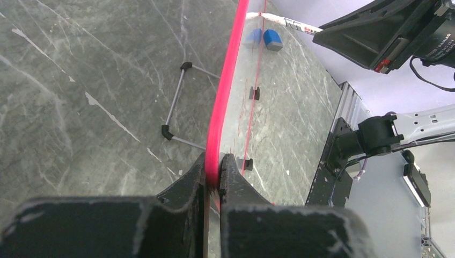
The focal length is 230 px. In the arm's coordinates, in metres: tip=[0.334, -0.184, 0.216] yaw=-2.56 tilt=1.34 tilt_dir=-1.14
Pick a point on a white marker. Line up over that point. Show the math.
White marker: at (310, 29)
Going straight down, the gripper lands at: (137, 194)
Gap right in the picture ≈ 0.137 m
Gap up in the picture ≈ 0.197 m
Picture right, in the arm's axes = (cos(yaw), sin(yaw)) = (cos(-2.56), sin(-2.56)) = (-0.836, -0.549)
Picture up, in the arm's axes = (-sin(yaw), cos(yaw)) = (0.549, -0.836)
Move = gap right · picture right + gap up · picture up = 0.137 · (-0.836, -0.549) + 0.197 · (0.549, -0.836) = (-0.006, -0.240) m
Target = tip + move = (0.334, -0.184) + (-0.006, -0.240) = (0.328, -0.424) m
Distance to move = √((-0.006)² + (-0.240)²) = 0.240 m
Lined up before moving (within 0.02 m)? 0.240 ≥ 0.02, so no
